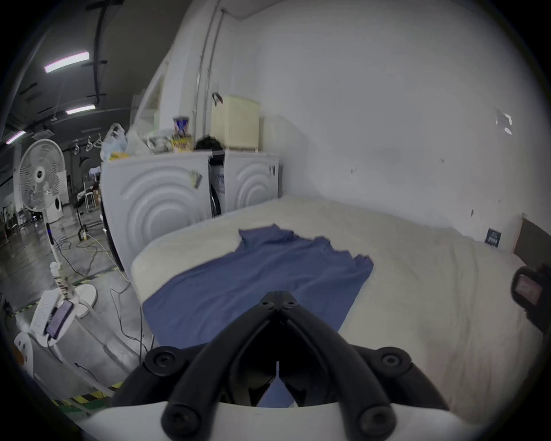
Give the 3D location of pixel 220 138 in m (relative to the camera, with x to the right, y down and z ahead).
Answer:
(-0.438, -0.656, 1.143)

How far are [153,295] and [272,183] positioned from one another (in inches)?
44.74

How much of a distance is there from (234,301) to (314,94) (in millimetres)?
1473

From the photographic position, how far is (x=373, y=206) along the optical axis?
3.421ft

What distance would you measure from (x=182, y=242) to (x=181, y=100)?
1597 mm

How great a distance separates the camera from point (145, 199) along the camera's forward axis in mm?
567

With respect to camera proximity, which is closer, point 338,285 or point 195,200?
point 338,285

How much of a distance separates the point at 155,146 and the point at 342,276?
101.5cm

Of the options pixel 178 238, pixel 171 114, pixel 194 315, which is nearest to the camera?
pixel 194 315

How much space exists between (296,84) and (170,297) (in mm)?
1657

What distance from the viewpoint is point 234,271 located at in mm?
398

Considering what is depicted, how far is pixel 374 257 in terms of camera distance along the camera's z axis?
1.491 ft

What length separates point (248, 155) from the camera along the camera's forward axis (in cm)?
100.5

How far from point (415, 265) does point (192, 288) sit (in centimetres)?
65.2

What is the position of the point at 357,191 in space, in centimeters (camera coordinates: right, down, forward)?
(59.7, -21.4, 109.8)

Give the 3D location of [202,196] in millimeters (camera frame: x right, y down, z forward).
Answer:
(-394, -131, 821)

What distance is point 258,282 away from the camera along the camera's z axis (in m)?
0.364

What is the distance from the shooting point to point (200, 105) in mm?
1372

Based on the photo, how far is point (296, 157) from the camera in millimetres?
1335

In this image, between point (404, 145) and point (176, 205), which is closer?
point (176, 205)

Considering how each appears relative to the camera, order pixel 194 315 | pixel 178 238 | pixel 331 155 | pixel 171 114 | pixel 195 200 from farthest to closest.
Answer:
pixel 171 114 > pixel 331 155 > pixel 195 200 > pixel 178 238 > pixel 194 315

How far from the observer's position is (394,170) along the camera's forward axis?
0.886 m

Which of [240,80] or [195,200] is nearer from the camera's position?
[195,200]
